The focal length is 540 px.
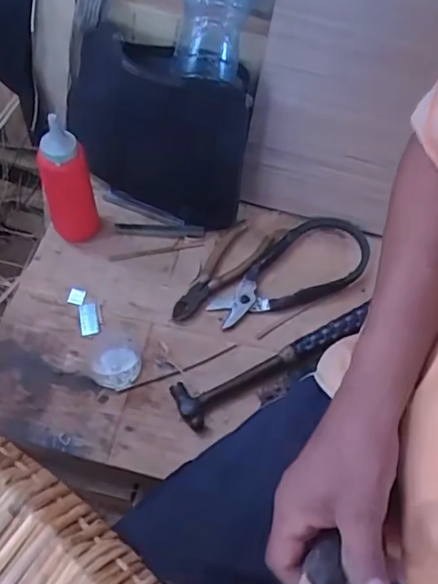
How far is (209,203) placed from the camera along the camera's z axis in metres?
0.723

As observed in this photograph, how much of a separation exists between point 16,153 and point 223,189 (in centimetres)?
57.6

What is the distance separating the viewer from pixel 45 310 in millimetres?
621

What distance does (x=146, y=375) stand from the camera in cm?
59.0

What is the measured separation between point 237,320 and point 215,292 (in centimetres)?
4.4

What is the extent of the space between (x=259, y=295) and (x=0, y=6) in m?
0.466

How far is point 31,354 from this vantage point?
0.592 m

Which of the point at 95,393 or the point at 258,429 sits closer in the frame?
the point at 258,429

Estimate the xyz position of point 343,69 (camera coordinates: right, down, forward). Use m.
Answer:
(0.141, -0.253, 0.612)

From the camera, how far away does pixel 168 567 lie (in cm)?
41.7

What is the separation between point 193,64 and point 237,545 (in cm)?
47.2

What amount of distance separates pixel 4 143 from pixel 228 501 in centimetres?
90.5

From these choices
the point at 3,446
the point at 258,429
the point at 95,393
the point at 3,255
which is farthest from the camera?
the point at 3,255

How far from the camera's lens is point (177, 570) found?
41.6 cm

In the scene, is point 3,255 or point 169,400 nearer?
point 169,400

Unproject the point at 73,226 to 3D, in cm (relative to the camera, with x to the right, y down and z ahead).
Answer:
(-17.6, -7.8, 64.4)

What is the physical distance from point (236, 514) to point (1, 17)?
2.050 ft

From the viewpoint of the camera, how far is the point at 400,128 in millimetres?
627

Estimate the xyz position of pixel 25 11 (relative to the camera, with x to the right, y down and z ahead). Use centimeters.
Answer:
(-23.0, -33.3, 63.5)

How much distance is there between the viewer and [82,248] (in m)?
0.667

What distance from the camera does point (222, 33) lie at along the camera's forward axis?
1.952 feet

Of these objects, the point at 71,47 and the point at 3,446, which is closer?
the point at 3,446

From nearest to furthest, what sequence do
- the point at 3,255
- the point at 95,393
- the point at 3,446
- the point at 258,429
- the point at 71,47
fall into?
the point at 3,446
the point at 258,429
the point at 95,393
the point at 71,47
the point at 3,255
